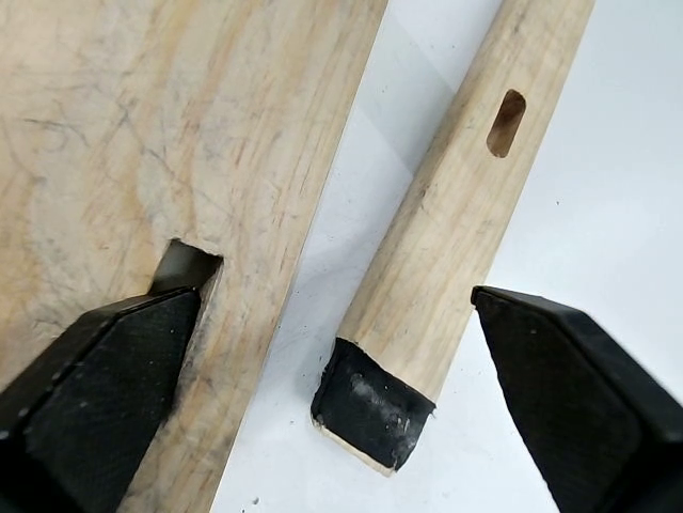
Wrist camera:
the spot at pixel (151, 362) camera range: 0.07 m
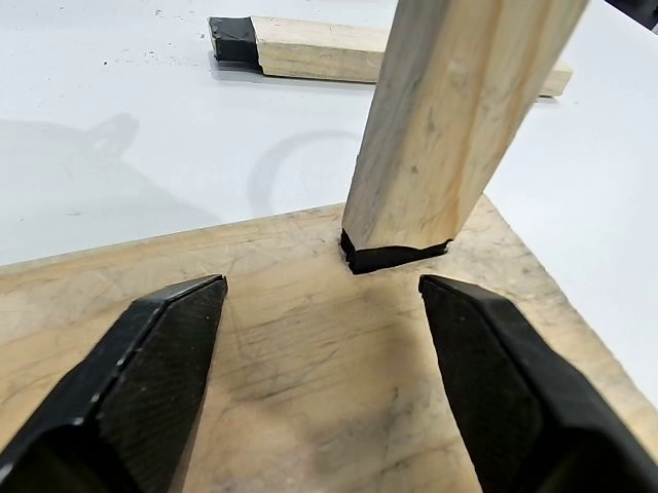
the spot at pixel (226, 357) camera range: 0.09 m
